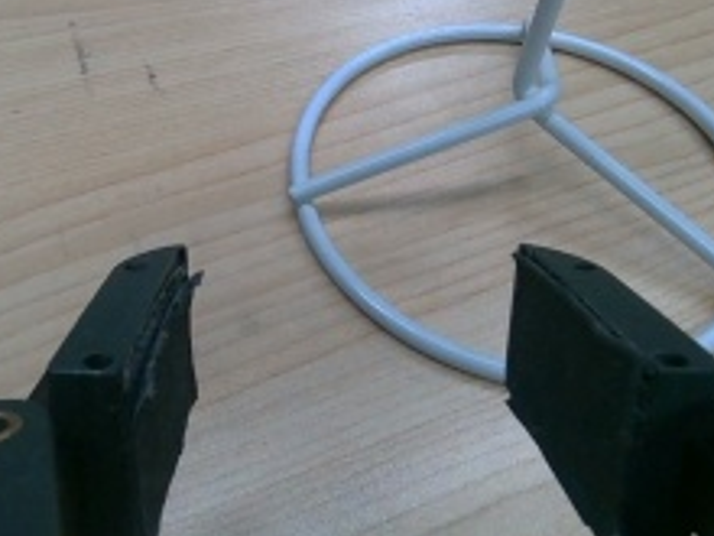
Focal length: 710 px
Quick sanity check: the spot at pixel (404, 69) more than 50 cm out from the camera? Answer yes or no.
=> No
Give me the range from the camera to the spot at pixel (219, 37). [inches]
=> 9.5 in
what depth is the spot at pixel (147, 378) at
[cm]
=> 7.6 cm
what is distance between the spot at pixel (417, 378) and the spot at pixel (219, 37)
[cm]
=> 14.1 cm
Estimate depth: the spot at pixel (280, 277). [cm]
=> 18.7 cm
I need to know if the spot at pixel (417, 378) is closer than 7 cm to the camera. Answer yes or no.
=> No
